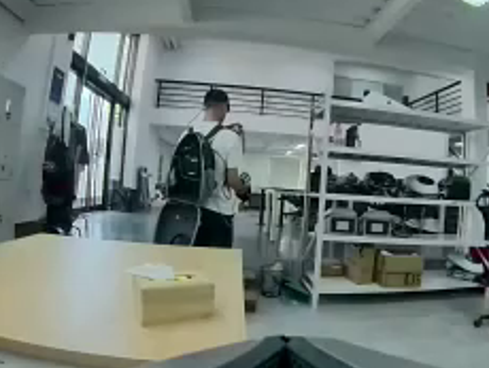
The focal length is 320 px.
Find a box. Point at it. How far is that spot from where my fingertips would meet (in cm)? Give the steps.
Where the fingertips would meet: at (306, 335), depth ≈ 11.0 cm
Box: at (183, 296), depth ≈ 64.4 cm
Ahead = object depth - fingertip depth = 64.4 - 11.0 = 53.4 cm
Right of the fingertips ≈ -22.0 cm
Down from the fingertips ≈ 17.8 cm
Straight-line distance = sqrt(ahead^2 + right^2 + down^2) = sqrt(53.4^2 + (-22.0)^2 + 17.8^2) = 60.4 cm
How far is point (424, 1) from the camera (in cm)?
261.9
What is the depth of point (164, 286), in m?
0.62
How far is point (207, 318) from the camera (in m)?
0.65
